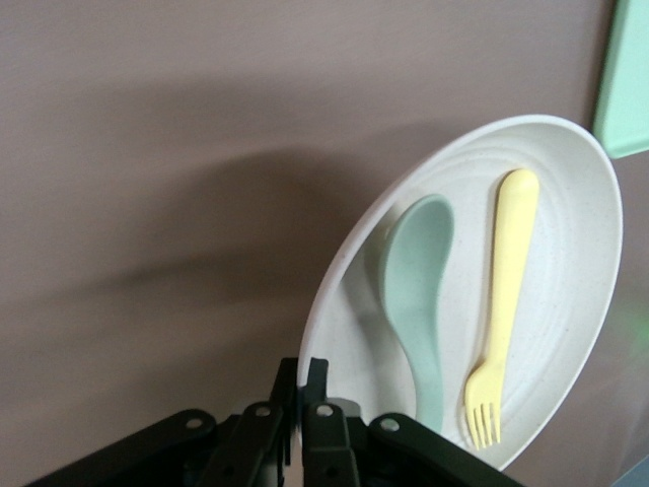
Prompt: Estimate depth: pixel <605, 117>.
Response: Approximately 13.1 inches.

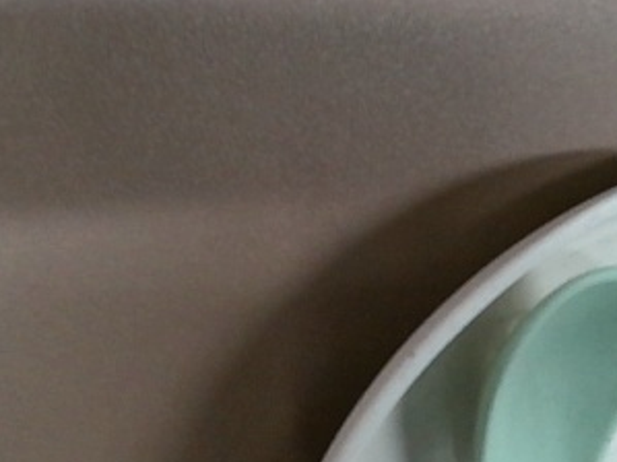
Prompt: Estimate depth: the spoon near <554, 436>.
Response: Approximately 5.7 inches.

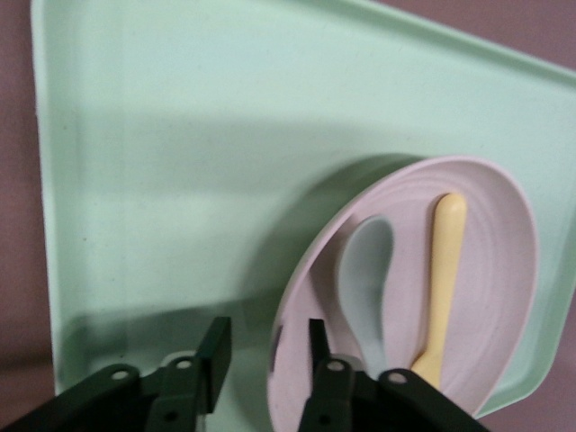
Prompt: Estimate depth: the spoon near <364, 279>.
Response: Approximately 7.1 inches.

